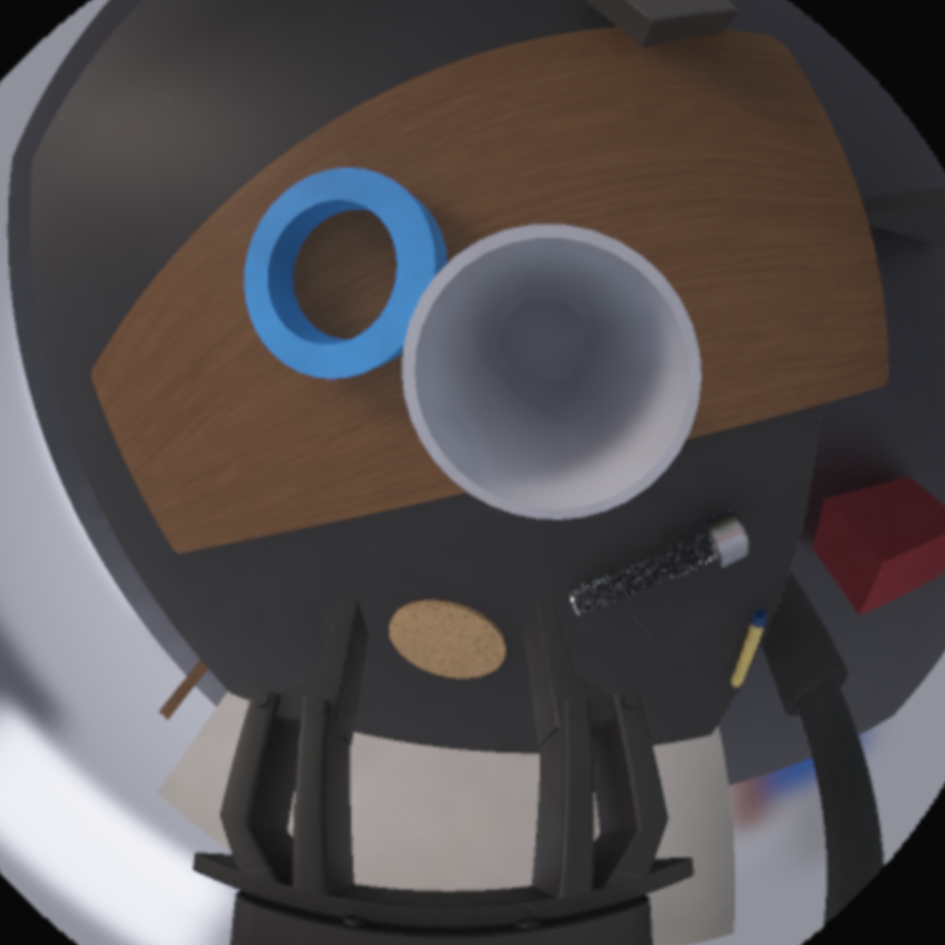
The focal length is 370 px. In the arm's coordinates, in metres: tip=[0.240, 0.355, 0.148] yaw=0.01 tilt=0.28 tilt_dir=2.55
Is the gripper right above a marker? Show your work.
Marker: pixel (750, 646)
Spot straight below the gripper: (492, 472)
Gap right in the image ~ 0.236 m
Gap up in the image ~ -0.127 m
Image right, in the arm's axes = (cos(yaw), sin(yaw)) = (cos(0.01), sin(0.01)) = (1.000, 0.010)
Image up, in the arm's axes = (-sin(yaw), cos(yaw)) = (-0.010, 1.000)
Move = gap right * image right + gap up * image up = 0.236 * (1.000, 0.010) + (-0.127) * (-0.010, 1.000) = (0.237, -0.125) m
Goal = tip + move = (0.240, 0.355) + (0.237, -0.125) = (0.477, 0.230) m
Length of the move = sqrt(0.237**2 + (-0.125)**2) = 0.268 m
Lined up (within 0.02 m)? 0.268 >= 0.02, so no
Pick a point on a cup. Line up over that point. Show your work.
Cup: pixel (562, 404)
Spot straight below the gripper: (492, 472)
Gap right in the image ~ 0.033 m
Gap up in the image ~ 0.053 m
Image right, in the arm's axes = (cos(yaw), sin(yaw)) = (cos(0.01), sin(0.01)) = (1.000, 0.010)
Image up, in the arm's axes = (-sin(yaw), cos(yaw)) = (-0.010, 1.000)
Move = gap right * image right + gap up * image up = 0.033 * (1.000, 0.010) + 0.053 * (-0.010, 1.000) = (0.032, 0.053) m
Goal = tip + move = (0.240, 0.355) + (0.032, 0.053) = (0.272, 0.408) m
Length of the move = sqrt(0.032**2 + 0.053**2) = 0.062 m
Lined up to begin with (within 0.02 m)? 0.062 >= 0.02, so no
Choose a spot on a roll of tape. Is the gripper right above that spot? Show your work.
Roll of tape: pixel (286, 244)
Spot straight below the gripper: (492, 472)
Gap right in the image ~ -0.113 m
Gap up in the image ~ 0.133 m
Image right, in the arm's axes = (cos(yaw), sin(yaw)) = (cos(0.01), sin(0.01)) = (1.000, 0.010)
Image up, in the arm's axes = (-sin(yaw), cos(yaw)) = (-0.010, 1.000)
Move = gap right * image right + gap up * image up = -0.113 * (1.000, 0.010) + 0.133 * (-0.010, 1.000) = (-0.114, 0.132) m
Goal = tip + move = (0.240, 0.355) + (-0.114, 0.132) = (0.126, 0.487) m
Length of the move = sqrt((-0.114)**2 + 0.132**2) = 0.174 m
Lined up (within 0.02 m)? 0.174 >= 0.02, so no
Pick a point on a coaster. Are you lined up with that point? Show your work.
Coaster: pixel (448, 638)
Spot straight below the gripper: (492, 472)
Gap right in the image ~ -0.024 m
Gap up in the image ~ -0.151 m
Image right, in the arm's axes = (cos(yaw), sin(yaw)) = (cos(0.01), sin(0.01)) = (1.000, 0.010)
Image up, in the arm's axes = (-sin(yaw), cos(yaw)) = (-0.010, 1.000)
Move = gap right * image right + gap up * image up = -0.024 * (1.000, 0.010) + (-0.151) * (-0.010, 1.000) = (-0.022, -0.151) m
Goal = tip + move = (0.240, 0.355) + (-0.022, -0.151) = (0.218, 0.204) m
Length of the move = sqrt((-0.022)**2 + (-0.151)**2) = 0.153 m
Lined up (within 0.02 m)? 0.153 >= 0.02, so no
